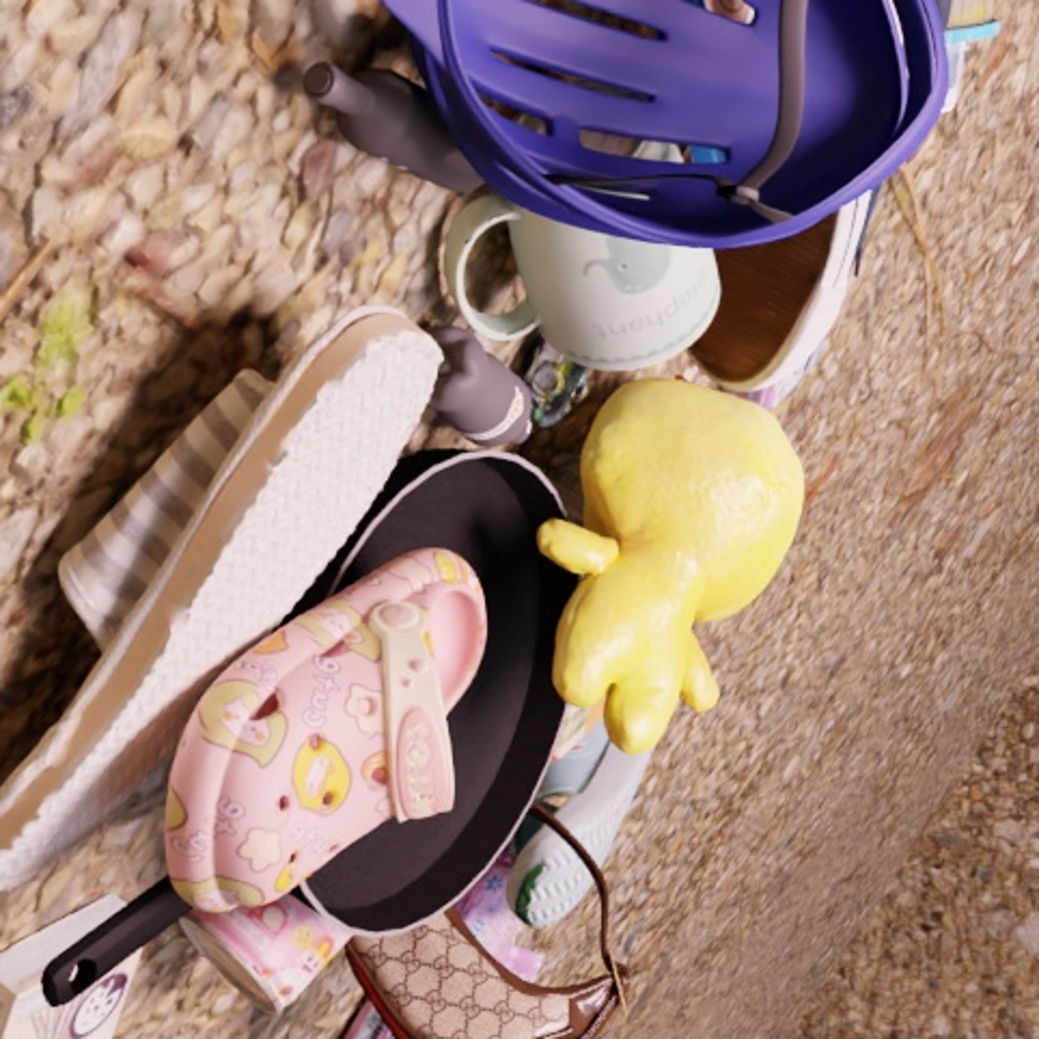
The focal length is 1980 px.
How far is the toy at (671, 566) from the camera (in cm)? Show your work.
Edges: (769, 413), (613, 744)
True size across the line of sight ≈ 17.7 cm
Size in the image = √((769 - 613)² + (744 - 413)²) = 366 px
Depth = focal length × true size / size in the image = 1980 × 17.7 / 366 = 95.8 cm
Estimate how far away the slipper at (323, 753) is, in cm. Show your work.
Edges: (163, 819), (484, 650)
True size across the line of sight ≈ 14.2 cm
Size in the image = √((484 - 163)² + (819 - 650)²) = 363 px
Depth = focal length × true size / size in the image = 1980 × 14.2 / 363 = 77.5 cm
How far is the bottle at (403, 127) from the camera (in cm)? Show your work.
Edges: (306, 93), (481, 178)
True size across the line of sight ≈ 6.9 cm
Size in the image = √((481 - 306)² + (178 - 93)²) = 195 px
Depth = focal length × true size / size in the image = 1980 × 6.9 / 195 = 70.1 cm
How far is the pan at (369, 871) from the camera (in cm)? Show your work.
Edges: (450, 452), (66, 1002)
True size across the line of sight ≈ 29.0 cm
Size in the image = √((450 - 66)² + (1002 - 452)²) = 671 px
Depth = focal length × true size / size in the image = 1980 × 29.0 / 671 = 85.6 cm
